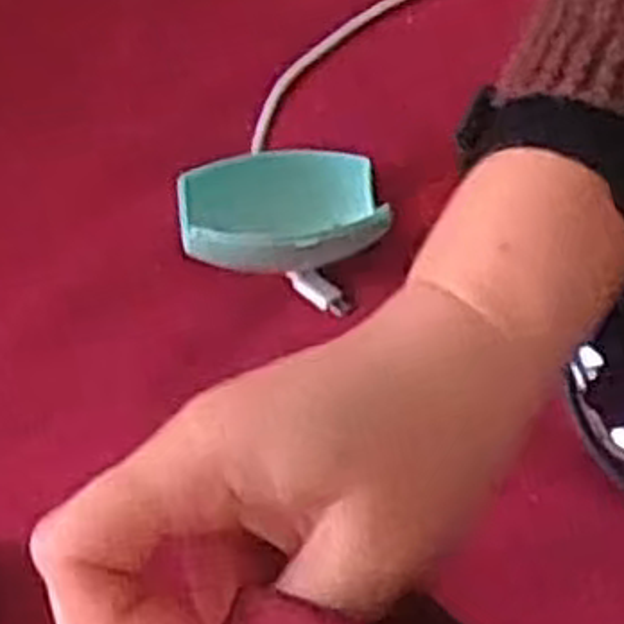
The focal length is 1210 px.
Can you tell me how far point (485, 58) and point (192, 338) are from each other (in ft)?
0.627

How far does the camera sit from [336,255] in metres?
0.517

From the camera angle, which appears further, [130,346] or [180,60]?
[180,60]

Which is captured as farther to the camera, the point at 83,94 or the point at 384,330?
the point at 83,94

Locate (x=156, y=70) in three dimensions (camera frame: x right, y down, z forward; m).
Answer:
(-0.080, -0.124, 0.610)

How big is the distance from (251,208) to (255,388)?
0.713 feet

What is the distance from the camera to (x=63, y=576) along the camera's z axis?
28.0 centimetres

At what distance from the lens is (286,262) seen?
0.509 m

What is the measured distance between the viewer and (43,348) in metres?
0.525

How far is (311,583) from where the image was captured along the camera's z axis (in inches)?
11.16

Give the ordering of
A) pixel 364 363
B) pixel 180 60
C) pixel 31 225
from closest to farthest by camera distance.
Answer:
pixel 364 363 < pixel 31 225 < pixel 180 60

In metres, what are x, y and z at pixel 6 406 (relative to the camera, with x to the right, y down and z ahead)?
(-0.130, 0.040, 0.511)

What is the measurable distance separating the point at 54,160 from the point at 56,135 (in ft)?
0.050

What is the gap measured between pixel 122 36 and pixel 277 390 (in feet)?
1.248

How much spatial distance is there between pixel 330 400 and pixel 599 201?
87 millimetres

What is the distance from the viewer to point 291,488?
0.279 m

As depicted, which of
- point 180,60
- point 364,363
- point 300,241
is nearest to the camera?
point 364,363

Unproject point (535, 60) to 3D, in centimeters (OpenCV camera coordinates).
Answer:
(6.3, -7.1, 33.7)

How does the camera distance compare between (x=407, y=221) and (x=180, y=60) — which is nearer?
(x=407, y=221)

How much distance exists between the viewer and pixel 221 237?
1.623 feet

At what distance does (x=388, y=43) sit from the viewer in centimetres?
58.9

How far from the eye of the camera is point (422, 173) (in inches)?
21.36

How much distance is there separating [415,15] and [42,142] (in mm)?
196
